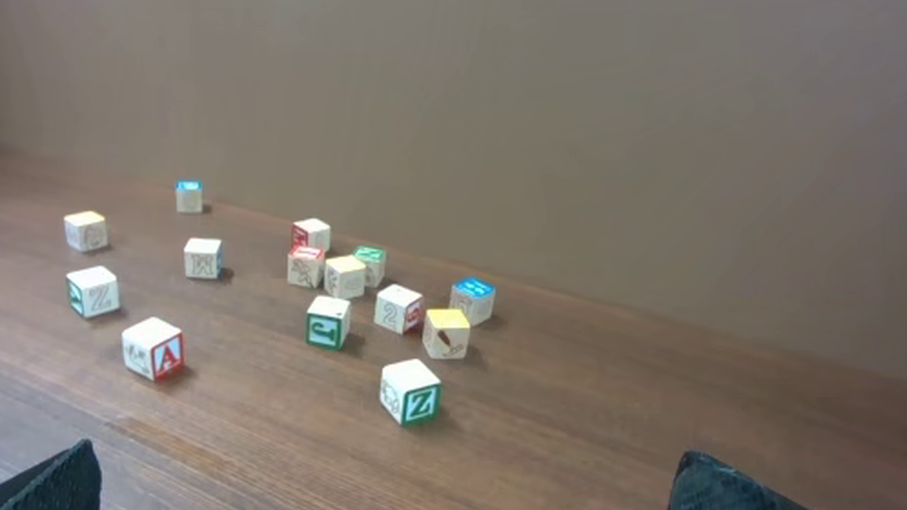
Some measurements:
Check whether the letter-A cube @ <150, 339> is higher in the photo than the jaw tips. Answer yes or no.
Yes

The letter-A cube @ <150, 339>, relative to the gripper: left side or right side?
left

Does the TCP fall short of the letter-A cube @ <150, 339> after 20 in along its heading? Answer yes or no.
No

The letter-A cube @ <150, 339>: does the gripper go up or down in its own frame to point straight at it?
Down

